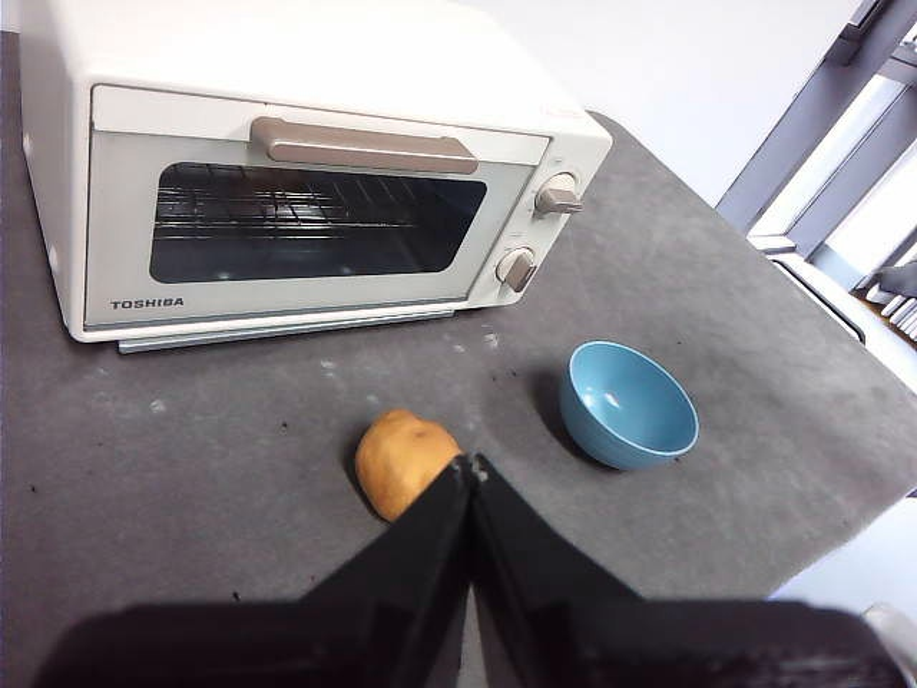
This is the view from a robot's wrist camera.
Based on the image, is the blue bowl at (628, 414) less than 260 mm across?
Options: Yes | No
Yes

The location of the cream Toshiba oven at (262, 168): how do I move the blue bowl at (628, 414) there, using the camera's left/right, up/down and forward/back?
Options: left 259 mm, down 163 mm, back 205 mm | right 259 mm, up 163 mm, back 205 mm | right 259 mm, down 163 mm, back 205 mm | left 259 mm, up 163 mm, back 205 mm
left 259 mm, up 163 mm, back 205 mm

